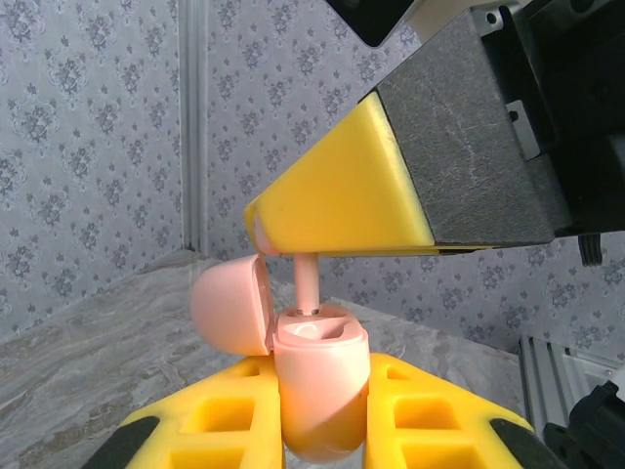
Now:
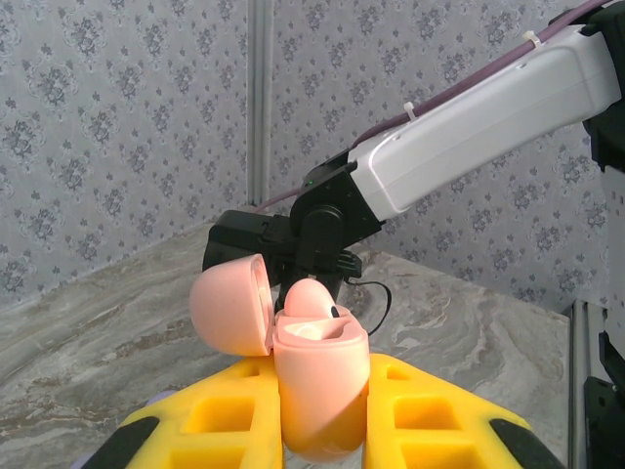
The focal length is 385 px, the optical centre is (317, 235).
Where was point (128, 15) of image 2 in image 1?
[36, 48]
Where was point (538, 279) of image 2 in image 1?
[486, 317]
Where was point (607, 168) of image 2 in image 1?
moved
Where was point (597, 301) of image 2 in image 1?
[541, 336]
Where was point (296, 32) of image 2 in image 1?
[232, 69]
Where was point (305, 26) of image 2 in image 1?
[242, 64]
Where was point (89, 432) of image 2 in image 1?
out of view
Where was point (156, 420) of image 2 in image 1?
on the gripper
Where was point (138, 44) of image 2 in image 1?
[49, 81]
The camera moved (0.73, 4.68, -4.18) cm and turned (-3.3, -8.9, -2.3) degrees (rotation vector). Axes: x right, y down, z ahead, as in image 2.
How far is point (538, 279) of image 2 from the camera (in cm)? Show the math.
Match in image 1: (486, 317)
Lens distortion: small
Corrected for the turn = (486, 317) rotated by (3.3, 8.9, 2.3) degrees = (557, 308)
Parallax in y = 308 - 279 = 29 px
Pixels from centre = 308 - 235 = 73 px
Depth = (focal length * move down - pixels from centre * move ahead) / parallax = (385 * 4.68 - 73 * (-4.18)) / 29 = (1801.8 - (-305.14)) / 29 = 2106.94 / 29 = 72.7 cm
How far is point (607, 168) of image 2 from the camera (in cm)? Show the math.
Match in image 1: it moved, so can't triangulate
Estimated depth ~ 30.8 cm
